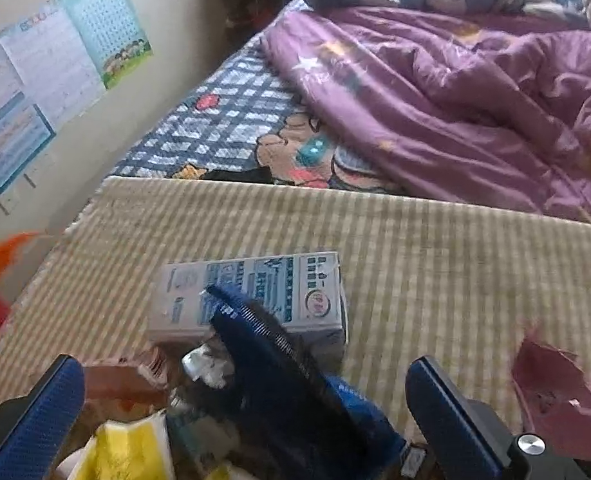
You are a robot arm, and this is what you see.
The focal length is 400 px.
Operator: Which object has the greater depth, the spot at [169, 445] or the spot at [229, 14]?
[A] the spot at [169, 445] [B] the spot at [229, 14]
Robot: [B]
Operator: How much further from the lens than the spot at [461, 350] is the spot at [163, 131]?
[A] 1.631 meters [B] 0.457 meters [C] 3.080 meters [D] 0.863 meters
Robot: [D]
Operator: dist the spot at [461, 350] to the spot at [328, 345]?
[A] 0.081 meters [B] 0.041 meters [C] 0.010 meters [D] 0.021 meters
Robot: [A]
Operator: Compare the depth of the spot at [552, 385] and the spot at [328, 345]; which is closer to the camera?
[A] the spot at [328, 345] [B] the spot at [552, 385]
Robot: [B]
